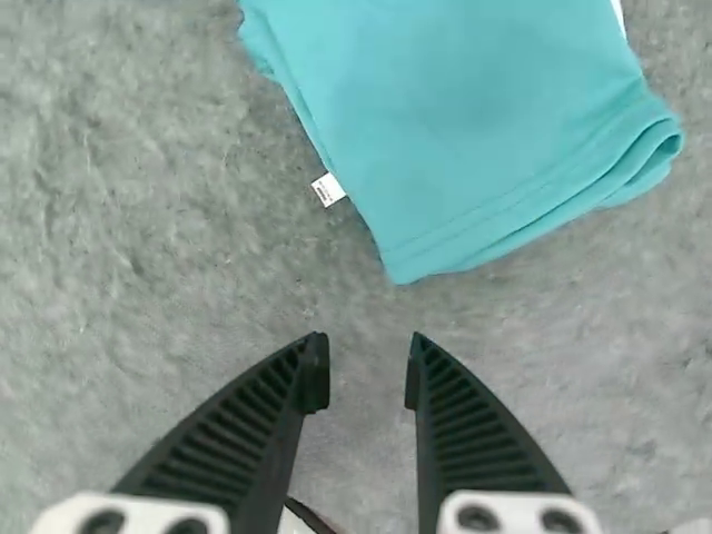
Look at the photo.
Looking through the camera, the spot at pixel column 68, row 261 is about 24.9 cm away.
The distance between the lens and the spot at pixel column 347, row 300 is 25.9 cm.
A string stretched from the spot at pixel column 101, row 193 to the spot at pixel column 131, row 43 would measure 7.1 cm.
Looking through the camera, the spot at pixel column 348, row 332 is about 26.2 cm away.
Between the spot at pixel column 23, row 204 and the spot at pixel column 68, row 261, the distance is 3.4 cm.
The range from the camera to the spot at pixel column 131, row 43 is 23.7 cm.
